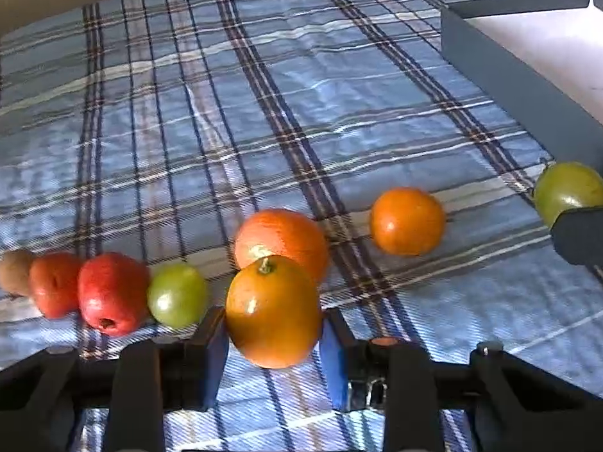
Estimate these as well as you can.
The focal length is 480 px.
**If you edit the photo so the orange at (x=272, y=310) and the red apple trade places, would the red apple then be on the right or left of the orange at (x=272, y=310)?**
right

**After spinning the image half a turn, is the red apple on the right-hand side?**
yes

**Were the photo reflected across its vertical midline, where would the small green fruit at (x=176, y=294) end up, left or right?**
right

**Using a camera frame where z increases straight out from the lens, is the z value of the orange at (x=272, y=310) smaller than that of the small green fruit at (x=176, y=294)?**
yes

